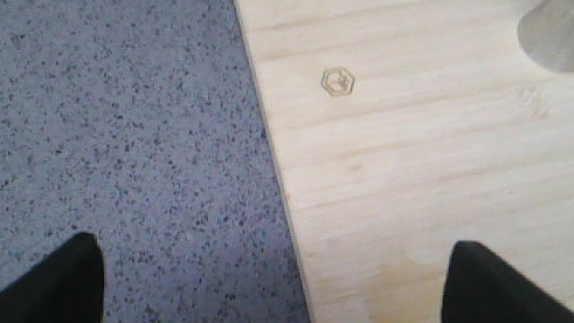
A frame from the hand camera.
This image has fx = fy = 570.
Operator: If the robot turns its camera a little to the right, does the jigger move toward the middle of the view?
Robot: yes
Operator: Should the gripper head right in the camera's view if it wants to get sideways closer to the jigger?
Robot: yes
